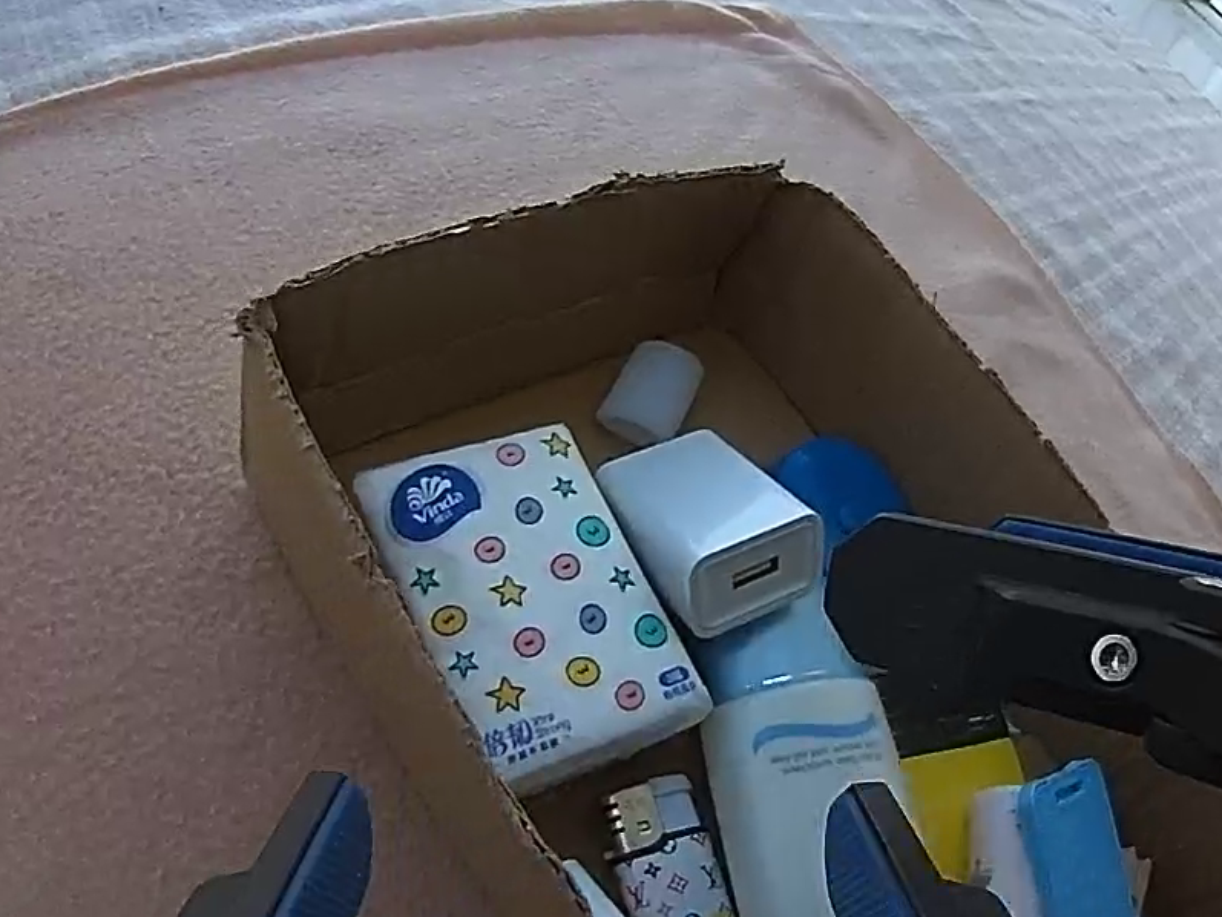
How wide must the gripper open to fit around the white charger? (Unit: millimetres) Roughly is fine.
36

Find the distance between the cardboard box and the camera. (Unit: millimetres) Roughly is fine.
230

